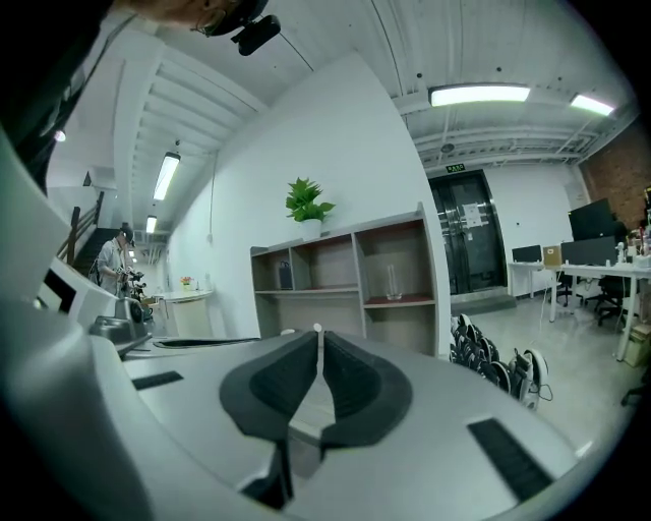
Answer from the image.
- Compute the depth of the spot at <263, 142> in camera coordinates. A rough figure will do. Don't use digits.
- one hundred four centimetres
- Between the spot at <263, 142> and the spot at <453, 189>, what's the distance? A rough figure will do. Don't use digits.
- three hundred forty-five centimetres
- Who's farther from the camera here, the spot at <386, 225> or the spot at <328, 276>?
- the spot at <328, 276>
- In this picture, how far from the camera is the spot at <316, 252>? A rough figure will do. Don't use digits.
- seventy-eight centimetres
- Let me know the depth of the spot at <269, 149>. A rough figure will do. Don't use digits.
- one hundred centimetres
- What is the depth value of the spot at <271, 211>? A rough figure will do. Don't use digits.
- ninety-six centimetres
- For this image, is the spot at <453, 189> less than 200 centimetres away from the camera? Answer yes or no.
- no
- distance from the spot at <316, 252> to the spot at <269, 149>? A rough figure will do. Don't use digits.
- ninety-three centimetres
